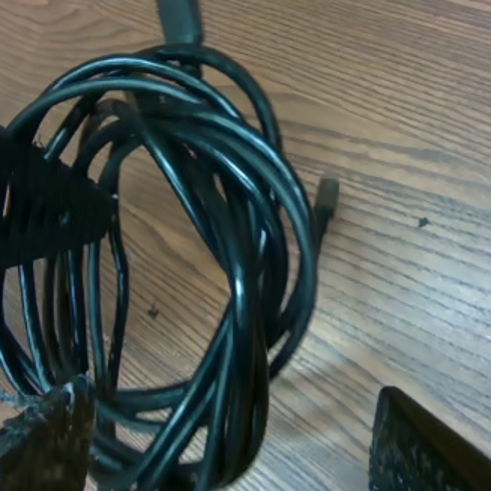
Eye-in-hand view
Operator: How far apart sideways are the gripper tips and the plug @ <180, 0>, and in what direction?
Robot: Left 4.8 cm
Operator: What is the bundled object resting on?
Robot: The black cable is resting on a wood-grain surface.
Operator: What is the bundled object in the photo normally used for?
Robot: It is normally used to connect devices to carry power or data.
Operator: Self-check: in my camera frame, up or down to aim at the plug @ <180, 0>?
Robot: Up
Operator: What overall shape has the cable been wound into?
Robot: It has been wound into a rough loop or oval coil.
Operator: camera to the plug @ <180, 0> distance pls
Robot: 38.0 cm
